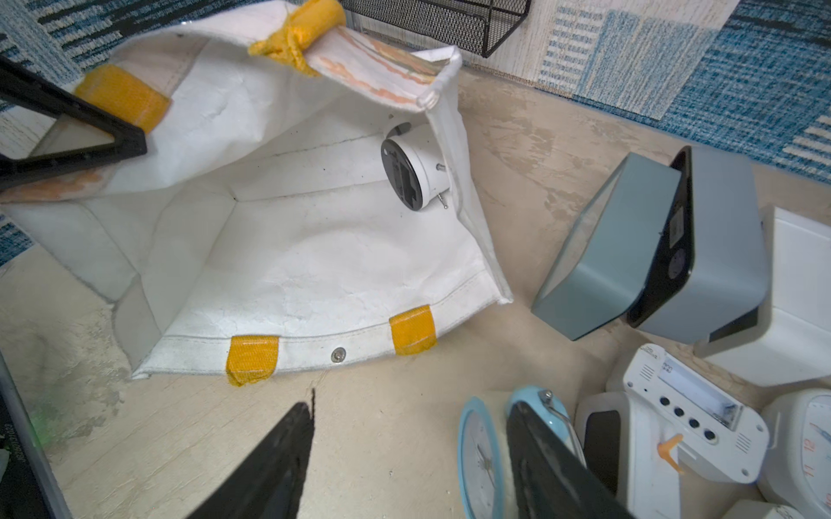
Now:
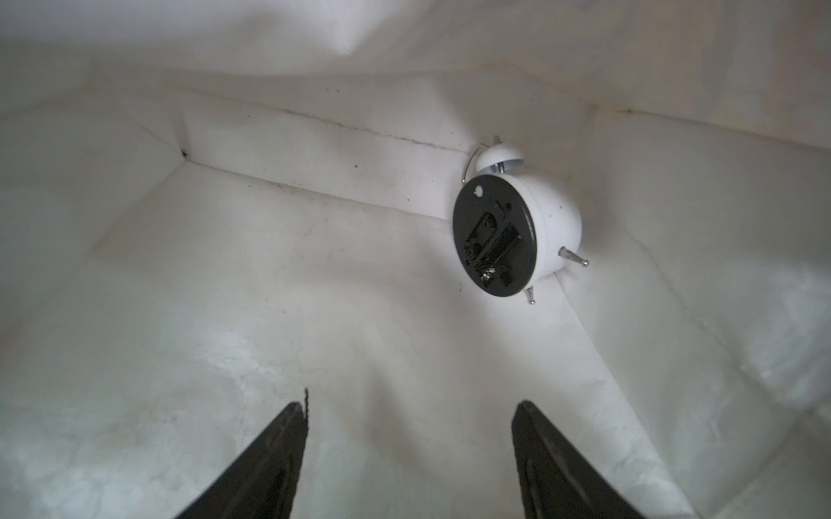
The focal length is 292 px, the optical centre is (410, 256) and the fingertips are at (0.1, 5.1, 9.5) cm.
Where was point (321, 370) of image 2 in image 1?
[320, 274]
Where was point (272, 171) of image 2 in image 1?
[279, 190]
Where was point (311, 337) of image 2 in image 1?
[313, 261]
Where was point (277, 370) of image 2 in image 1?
[298, 278]
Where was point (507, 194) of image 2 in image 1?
[393, 146]
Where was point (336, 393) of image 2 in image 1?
[330, 280]
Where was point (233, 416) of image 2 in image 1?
[281, 297]
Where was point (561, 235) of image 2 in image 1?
[431, 157]
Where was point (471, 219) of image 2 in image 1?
[391, 171]
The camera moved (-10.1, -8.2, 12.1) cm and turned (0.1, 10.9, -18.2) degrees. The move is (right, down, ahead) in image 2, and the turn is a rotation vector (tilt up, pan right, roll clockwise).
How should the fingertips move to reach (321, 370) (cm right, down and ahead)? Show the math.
In image 1: (320, 274)
Lens distortion: small
With the camera's turn undone = (320, 274) rotated by (-0.1, -10.9, 18.2) degrees = (254, 235)
Parallax in y = 235 − 370 = -135 px
Pixels from centre = 235 − 256 = -21 px
Depth = (focal length × move down − pixels from centre × move ahead) / parallax = (292 × (-8.2) − (-21) × 12.1) / (-135) = (-2394.4 − (-254.1)) / (-135) = -2140.3 / (-135) = 15.9 cm
Right of the camera ≈ -4.8 cm
Down from the camera ≈ 5.8 cm
Offset = (right, down, depth) − fingertips = (-4.8, 5.8, 15.9) − (0.1, 5.1, 9.5) = (-4.9, 0.7, 6.4) cm
Between the fingers? no
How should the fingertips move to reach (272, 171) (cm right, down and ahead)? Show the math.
In image 1: (279, 190)
Lens distortion: small
With the camera's turn undone = (279, 190) rotated by (-0.1, -10.9, 18.2) degrees = (238, 133)
Parallax in y = 133 − 171 = -38 px
Pixels from centre = 133 − 256 = -123 px
Depth = (focal length × move down − pixels from centre × move ahead) / parallax = (292 × (-8.2) − (-123) × 12.1) / (-38) = (-2394.4 − (-1488.3)) / (-38) = -906.1 / (-38) = 23.8 cm
Right of the camera ≈ -11.2 cm
Down from the camera ≈ -6.4 cm
Offset = (right, down, depth) − fingertips = (-11.2, -6.4, 23.8) − (0.1, 5.1, 9.5) = (-11.3, -11.5, 14.3) cm
Between the fingers? no
